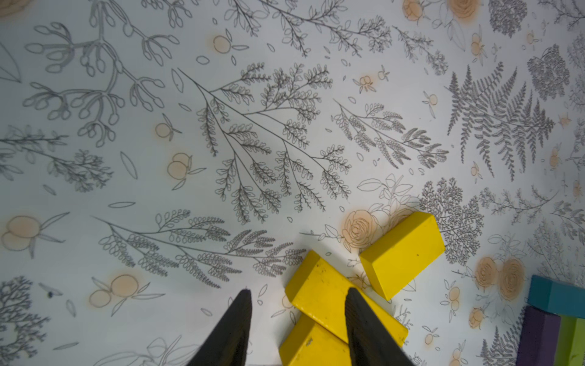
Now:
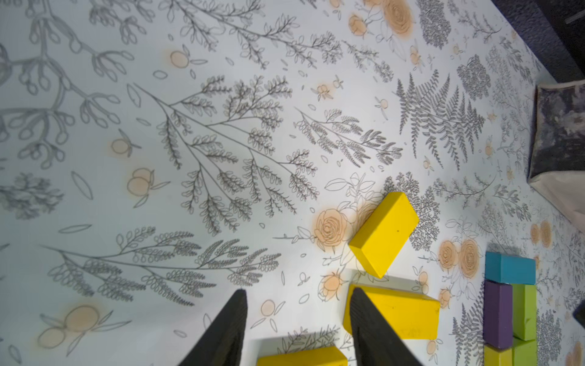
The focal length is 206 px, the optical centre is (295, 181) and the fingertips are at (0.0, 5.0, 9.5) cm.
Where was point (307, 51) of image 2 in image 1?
[352, 38]
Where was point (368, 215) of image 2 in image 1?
[399, 221]
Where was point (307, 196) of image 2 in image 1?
[338, 194]
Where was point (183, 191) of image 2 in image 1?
[217, 179]
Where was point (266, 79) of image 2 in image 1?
[306, 68]
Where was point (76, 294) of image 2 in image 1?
[120, 263]
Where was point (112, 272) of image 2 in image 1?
[151, 248]
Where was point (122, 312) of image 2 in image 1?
[158, 285]
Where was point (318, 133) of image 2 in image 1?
[356, 129]
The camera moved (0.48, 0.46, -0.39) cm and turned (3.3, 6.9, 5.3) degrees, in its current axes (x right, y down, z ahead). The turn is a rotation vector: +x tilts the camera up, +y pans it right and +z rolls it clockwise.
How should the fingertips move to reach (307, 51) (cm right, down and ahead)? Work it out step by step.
In image 1: (352, 38)
Lens distortion: small
Without the rotation = (352, 38) rotated by (-3.3, -6.9, -5.3) degrees = (312, 54)
Shift in x = 312 - 307 = 5 px, too small to triangulate
Depth by eye: about 15.3 cm
Right of the camera: about 0.9 cm
Down from the camera: about -9.1 cm
From the fingertips = (right, down, depth) - fingertips = (0.9, -9.1, 15.3) - (0.0, 5.0, 9.5) = (0.9, -14.1, 5.8) cm
If I closed now, would that point be between the fingertips? no
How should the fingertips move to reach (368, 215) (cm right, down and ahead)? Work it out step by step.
In image 1: (399, 221)
Lens distortion: small
Without the rotation = (399, 221) rotated by (-3.3, -6.9, -5.3) degrees = (374, 223)
Shift in y = 223 - 215 = 8 px, too small to triangulate
Depth by eye: about 17.0 cm
Right of the camera: about 6.0 cm
Down from the camera: about 2.6 cm
From the fingertips = (right, down, depth) - fingertips = (6.0, 2.6, 17.0) - (0.0, 5.0, 9.5) = (6.0, -2.4, 7.5) cm
If I closed now, would that point be between the fingertips? no
